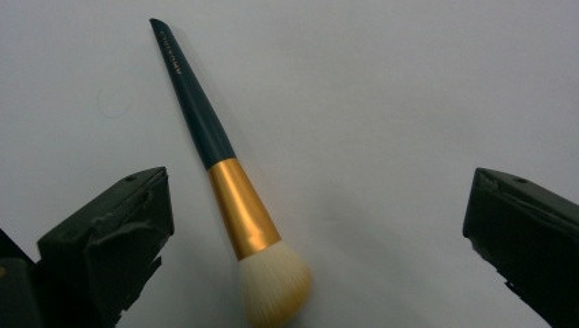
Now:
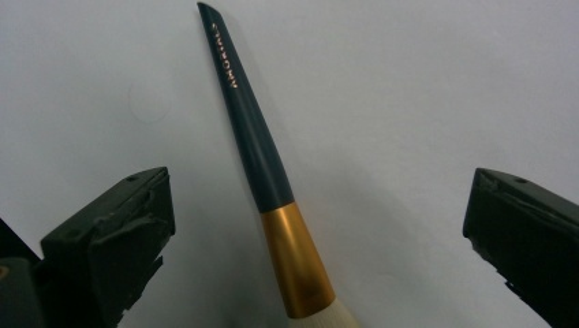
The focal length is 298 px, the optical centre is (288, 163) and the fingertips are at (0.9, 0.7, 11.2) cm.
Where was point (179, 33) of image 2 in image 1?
[137, 46]
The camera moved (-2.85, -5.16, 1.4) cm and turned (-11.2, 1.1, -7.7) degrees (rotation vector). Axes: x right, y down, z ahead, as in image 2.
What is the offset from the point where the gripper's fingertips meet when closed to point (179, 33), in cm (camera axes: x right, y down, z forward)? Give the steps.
Match in image 1: (137, 46)
Lens distortion: small
With the camera's turn undone = (137, 46) rotated by (11.2, -1.1, 7.7) degrees = (135, -53)
Parallax in y = -53 - 33 = -86 px
Pixels from centre = -53 - 163 = -216 px
Depth = (focal length · move down - pixels from centre · move ahead) / parallax = (298 · (-5.16) - (-216) · 1.4) / (-86) = (-1537.68 - (-302.4)) / (-86) = -1235.28 / (-86) = 14.4 cm
Right of the camera = (x - centre x) · depth / focal length = (179 - 288) · 14.4 / 298 = -5.3 cm
Down from the camera = (y - centre y) · depth / focal length = (33 - 163) · 14.4 / 298 = -6.3 cm
Offset = (right, down, depth) - fingertips = (-5.3, -6.3, 14.4) - (0.9, 0.7, 11.2) = (-6.2, -7.0, 3.2) cm
Would the fingertips close on that exact spot? no
